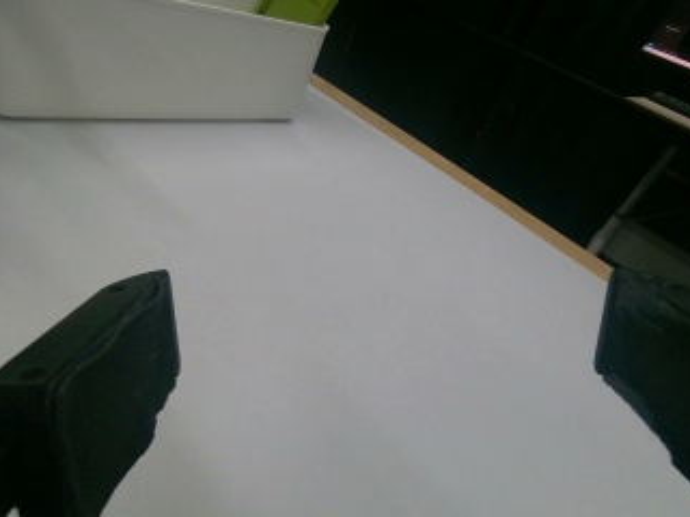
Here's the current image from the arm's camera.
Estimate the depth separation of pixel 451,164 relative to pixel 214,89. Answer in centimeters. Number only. 20.6
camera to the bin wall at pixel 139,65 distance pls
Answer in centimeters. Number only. 33.6
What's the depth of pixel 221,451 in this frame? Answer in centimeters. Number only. 18.0
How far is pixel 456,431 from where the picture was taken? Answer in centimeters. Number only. 22.7
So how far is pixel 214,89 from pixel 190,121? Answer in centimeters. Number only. 3.5
